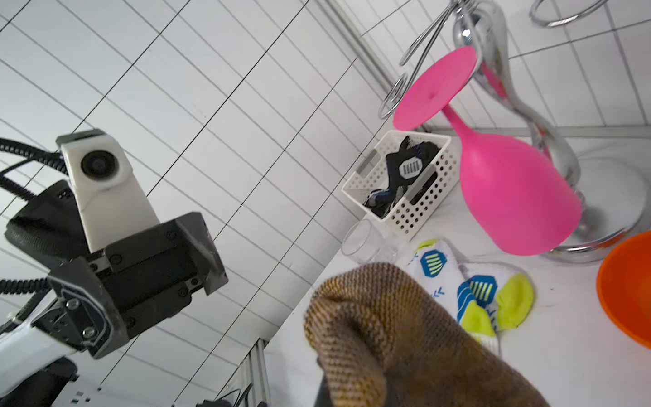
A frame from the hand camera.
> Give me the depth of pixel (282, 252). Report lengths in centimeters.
Along the camera's viewing axis, pixel (282, 252) is 84.7 cm out.
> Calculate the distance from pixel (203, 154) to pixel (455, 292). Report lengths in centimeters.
Measured point to point, pixel (203, 154) and pixel (455, 292) are 61.4 cm apart.
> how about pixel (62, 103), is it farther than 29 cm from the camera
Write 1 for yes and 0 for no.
1
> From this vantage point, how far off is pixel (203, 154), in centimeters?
In camera coordinates, pixel (203, 154) has a depth of 74.6 cm.
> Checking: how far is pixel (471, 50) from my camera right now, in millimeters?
The distance between the lens and pixel (471, 50) is 212 mm.
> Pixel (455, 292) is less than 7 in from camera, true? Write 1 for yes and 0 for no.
0
